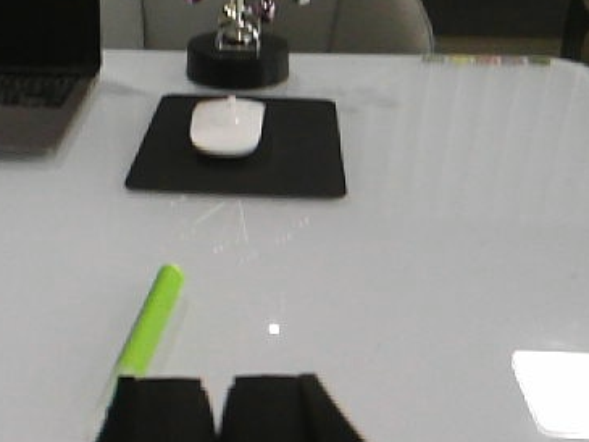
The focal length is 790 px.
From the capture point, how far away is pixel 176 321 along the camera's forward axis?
1.421 ft

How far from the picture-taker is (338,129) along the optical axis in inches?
27.19

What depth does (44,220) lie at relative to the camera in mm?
524

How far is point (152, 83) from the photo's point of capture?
785mm

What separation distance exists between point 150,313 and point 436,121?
391mm

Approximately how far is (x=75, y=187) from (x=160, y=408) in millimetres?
489

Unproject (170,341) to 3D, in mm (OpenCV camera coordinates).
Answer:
(-66, 64, 417)

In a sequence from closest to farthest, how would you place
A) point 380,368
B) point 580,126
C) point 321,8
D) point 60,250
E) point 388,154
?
point 380,368
point 60,250
point 388,154
point 580,126
point 321,8

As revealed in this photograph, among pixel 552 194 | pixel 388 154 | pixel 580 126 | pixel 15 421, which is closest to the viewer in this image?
pixel 15 421

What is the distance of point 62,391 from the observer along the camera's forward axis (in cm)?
37.7

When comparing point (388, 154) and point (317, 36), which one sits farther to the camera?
point (317, 36)

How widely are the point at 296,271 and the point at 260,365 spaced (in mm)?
94

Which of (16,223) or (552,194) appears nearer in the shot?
(16,223)

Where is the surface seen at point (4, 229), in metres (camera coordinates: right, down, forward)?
(-0.192, 0.006, 0.510)

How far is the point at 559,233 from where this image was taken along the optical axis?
1.807 feet

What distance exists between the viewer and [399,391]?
0.40 metres

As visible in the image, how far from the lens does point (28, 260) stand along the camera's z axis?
478mm

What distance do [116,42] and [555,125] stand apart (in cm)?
53.4

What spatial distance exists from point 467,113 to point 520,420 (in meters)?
0.41

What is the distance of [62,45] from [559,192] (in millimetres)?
482

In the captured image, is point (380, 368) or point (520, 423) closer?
point (520, 423)

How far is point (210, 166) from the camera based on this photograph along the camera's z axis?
60.9 cm

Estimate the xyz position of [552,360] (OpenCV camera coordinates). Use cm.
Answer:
(13.1, 7.2, 42.8)
